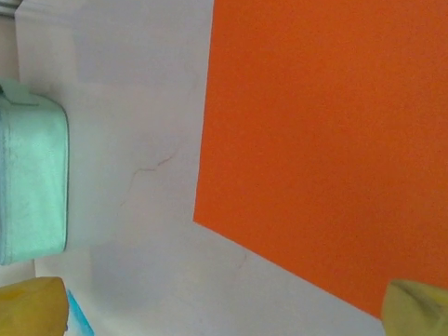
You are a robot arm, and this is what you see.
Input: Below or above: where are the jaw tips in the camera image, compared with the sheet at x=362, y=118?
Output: Below.
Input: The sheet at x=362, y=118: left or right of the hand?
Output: right
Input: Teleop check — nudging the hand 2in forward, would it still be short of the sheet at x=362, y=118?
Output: Yes.
